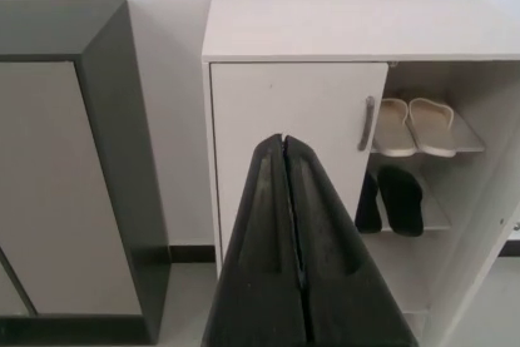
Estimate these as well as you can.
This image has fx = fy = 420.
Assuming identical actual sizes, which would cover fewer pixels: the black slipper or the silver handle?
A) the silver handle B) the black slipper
B)
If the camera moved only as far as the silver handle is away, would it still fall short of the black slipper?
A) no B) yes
B)
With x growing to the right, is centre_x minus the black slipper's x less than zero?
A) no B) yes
B)
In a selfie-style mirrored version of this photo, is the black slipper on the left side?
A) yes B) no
A)
